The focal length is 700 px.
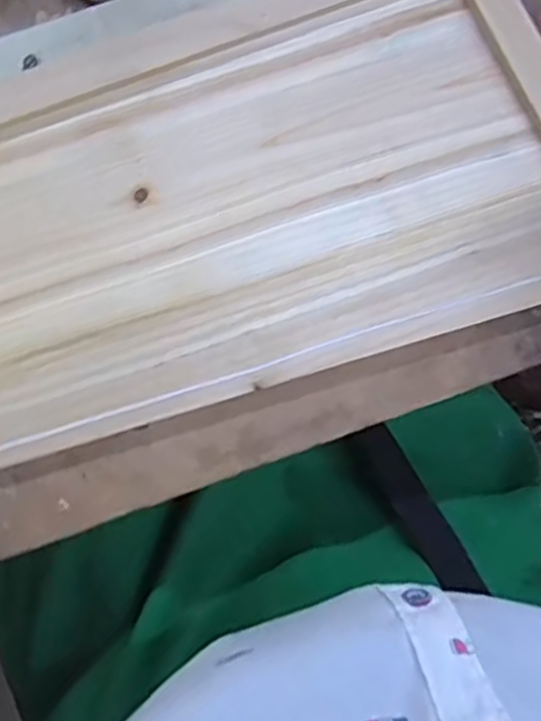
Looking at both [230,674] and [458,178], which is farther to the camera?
[458,178]

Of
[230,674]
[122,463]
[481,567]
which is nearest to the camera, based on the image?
[230,674]

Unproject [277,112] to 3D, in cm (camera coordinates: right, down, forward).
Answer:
(0.5, -14.8, 40.2)

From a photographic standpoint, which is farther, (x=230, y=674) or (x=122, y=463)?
(x=122, y=463)

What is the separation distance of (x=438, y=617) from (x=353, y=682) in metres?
0.047

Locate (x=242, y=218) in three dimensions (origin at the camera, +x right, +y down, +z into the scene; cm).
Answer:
(-1.6, -8.3, 39.8)

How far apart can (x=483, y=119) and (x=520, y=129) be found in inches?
0.86

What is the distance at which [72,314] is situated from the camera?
384mm

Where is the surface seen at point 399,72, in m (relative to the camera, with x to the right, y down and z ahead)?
(0.081, -0.179, 0.421)

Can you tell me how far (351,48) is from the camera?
0.420 m

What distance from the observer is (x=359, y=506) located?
463 mm

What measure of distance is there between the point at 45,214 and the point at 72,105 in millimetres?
68

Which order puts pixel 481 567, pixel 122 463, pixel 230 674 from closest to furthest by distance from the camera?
1. pixel 230 674
2. pixel 122 463
3. pixel 481 567

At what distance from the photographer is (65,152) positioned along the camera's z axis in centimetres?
38.6

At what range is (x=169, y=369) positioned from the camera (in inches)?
15.29

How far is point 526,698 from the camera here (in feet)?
1.020

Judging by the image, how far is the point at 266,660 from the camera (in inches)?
12.82

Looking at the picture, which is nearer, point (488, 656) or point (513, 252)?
point (488, 656)

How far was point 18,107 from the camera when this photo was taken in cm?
38.2

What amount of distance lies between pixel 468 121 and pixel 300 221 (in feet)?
0.413

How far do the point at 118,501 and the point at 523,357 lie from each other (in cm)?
23.8

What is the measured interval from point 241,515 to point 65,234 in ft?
0.668

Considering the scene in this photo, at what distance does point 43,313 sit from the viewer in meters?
0.381
